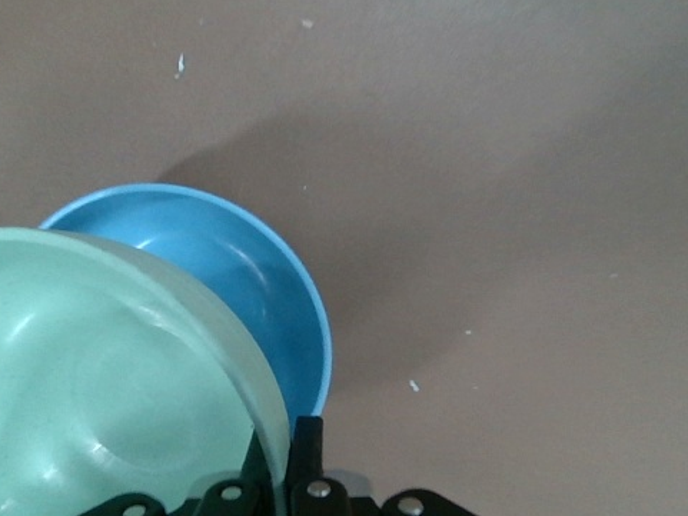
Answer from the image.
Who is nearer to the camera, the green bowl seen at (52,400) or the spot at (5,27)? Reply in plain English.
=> Of the green bowl seen at (52,400) and the spot at (5,27), the camera is closer to the green bowl seen at (52,400).
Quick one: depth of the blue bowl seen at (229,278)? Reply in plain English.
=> The blue bowl seen at (229,278) sits 237 mm from the camera.
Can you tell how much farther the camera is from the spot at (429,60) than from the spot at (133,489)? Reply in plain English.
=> The spot at (429,60) sits deeper in the scene than the spot at (133,489), by 36 mm.
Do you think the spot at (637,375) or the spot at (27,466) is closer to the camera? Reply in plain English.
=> Looking at the spot at (637,375) and the spot at (27,466), what sits nearer the lens is the spot at (27,466).
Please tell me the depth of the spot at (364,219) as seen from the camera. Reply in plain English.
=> From where the picture was taken, the spot at (364,219) is about 249 mm away.
